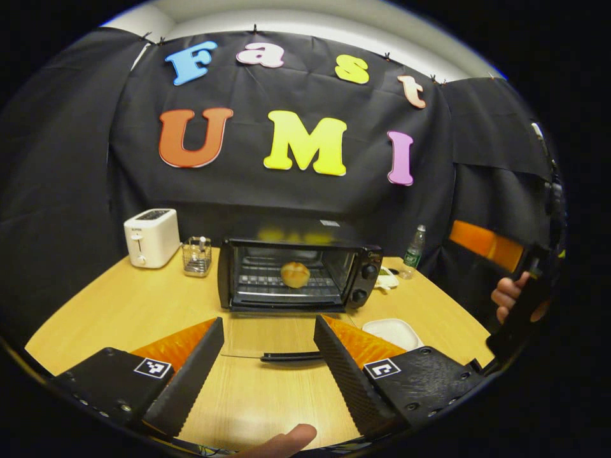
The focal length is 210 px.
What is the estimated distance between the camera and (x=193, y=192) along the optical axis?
0.653 m

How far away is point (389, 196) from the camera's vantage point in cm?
82.6

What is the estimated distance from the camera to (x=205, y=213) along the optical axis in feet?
2.213

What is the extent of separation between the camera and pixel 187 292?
0.399 meters

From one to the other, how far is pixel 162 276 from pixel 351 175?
770 mm

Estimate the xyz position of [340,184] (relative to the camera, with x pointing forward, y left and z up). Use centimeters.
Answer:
(77.7, -14.3, 19.9)

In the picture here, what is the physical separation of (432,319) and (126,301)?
0.755 m

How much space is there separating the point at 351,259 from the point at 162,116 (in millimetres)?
872

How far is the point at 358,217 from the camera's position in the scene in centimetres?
81.8

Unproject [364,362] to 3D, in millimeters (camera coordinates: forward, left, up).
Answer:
(78, -33, -74)

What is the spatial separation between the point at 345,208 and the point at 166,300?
0.704 metres

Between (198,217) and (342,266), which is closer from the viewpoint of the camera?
(342,266)

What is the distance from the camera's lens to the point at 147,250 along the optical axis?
16.70 inches

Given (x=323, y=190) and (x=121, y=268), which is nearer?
(x=121, y=268)

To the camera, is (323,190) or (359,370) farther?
(323,190)

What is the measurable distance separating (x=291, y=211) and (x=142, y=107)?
2.676ft

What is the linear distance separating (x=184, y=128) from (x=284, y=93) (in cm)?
43.4

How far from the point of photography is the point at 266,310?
0.380 meters

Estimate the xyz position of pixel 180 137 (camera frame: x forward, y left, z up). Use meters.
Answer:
(0.594, 0.458, 0.406)

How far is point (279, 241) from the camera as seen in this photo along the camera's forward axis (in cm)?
35.4

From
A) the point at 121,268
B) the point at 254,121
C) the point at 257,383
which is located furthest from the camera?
the point at 254,121

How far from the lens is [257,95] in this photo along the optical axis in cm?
63.2

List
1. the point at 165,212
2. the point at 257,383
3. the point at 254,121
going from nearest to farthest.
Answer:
1. the point at 257,383
2. the point at 165,212
3. the point at 254,121
